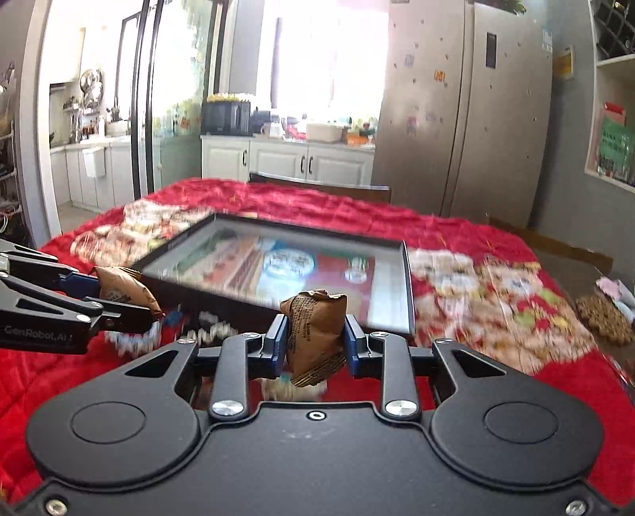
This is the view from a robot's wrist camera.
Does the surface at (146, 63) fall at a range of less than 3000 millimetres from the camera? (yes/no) Yes.
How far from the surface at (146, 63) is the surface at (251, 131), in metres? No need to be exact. About 0.96 metres.
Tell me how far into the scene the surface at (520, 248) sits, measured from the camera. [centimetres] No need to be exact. Somewhere near 55 centimetres.
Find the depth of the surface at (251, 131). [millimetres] Looks like 2046 millimetres.
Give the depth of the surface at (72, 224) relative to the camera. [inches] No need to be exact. It's roughly 92 inches from the lens.
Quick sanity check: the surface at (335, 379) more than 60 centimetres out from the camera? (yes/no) No.
